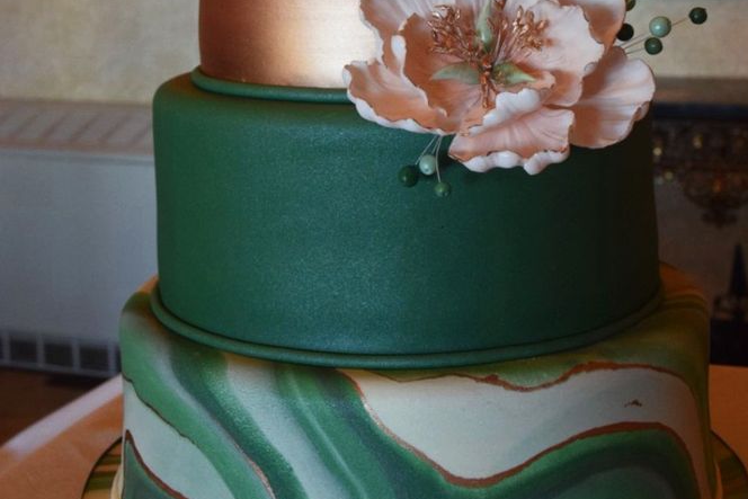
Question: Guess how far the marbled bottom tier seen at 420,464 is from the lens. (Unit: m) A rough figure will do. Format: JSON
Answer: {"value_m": 0.89}

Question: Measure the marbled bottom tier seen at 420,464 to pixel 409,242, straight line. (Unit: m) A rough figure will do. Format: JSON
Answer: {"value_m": 0.11}

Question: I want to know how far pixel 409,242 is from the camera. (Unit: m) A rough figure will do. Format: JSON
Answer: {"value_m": 0.89}

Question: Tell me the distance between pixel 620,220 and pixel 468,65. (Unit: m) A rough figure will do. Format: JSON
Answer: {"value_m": 0.14}

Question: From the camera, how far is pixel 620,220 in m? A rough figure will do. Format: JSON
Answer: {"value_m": 0.95}

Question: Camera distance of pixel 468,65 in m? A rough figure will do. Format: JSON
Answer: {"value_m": 0.88}

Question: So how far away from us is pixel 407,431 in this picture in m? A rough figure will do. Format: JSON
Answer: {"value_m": 0.88}

